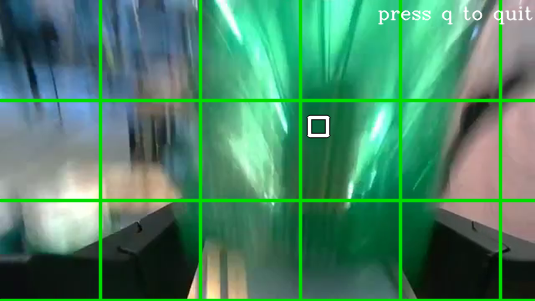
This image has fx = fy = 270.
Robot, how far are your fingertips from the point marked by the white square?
4.7 cm
